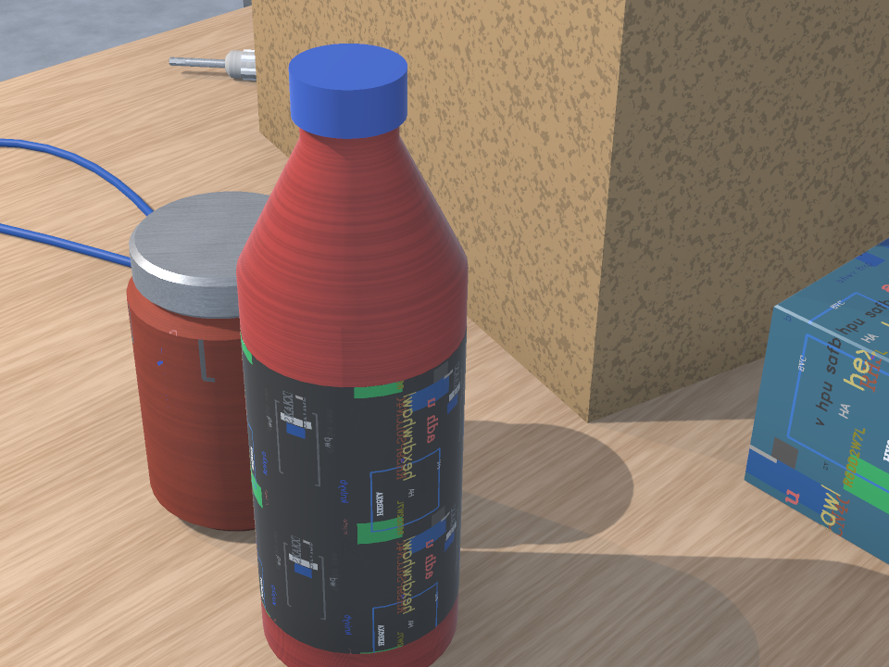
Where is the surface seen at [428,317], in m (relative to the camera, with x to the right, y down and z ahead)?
(-0.004, -0.004, 0.370)

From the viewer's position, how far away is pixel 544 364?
56.7cm

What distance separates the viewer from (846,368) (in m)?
0.467

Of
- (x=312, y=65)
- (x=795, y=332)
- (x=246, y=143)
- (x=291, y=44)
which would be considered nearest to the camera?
(x=312, y=65)

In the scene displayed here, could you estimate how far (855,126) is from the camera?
0.549 m

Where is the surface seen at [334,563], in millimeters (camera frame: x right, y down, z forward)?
(-32, 66, 408)

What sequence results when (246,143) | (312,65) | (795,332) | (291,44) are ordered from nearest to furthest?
1. (312,65)
2. (795,332)
3. (291,44)
4. (246,143)

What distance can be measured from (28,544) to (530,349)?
0.684 feet

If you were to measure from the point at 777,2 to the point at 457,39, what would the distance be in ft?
0.416

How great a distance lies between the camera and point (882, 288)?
19.28 inches

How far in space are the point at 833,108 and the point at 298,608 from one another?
27.8cm

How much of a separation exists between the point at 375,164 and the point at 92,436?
229 mm

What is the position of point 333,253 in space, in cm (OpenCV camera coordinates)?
(-2.8, -2.0, 36.0)

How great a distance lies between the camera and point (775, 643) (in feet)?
1.491

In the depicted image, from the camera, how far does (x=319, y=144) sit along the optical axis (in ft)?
1.171

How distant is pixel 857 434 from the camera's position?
474 millimetres

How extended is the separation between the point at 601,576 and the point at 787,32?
0.666 ft

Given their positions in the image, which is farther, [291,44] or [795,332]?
[291,44]

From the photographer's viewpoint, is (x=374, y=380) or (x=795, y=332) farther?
(x=795, y=332)

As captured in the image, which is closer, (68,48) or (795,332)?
(795,332)

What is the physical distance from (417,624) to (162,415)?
0.112 meters

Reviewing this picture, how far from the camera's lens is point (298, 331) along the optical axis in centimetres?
36.6

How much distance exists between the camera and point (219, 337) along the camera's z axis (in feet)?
1.456
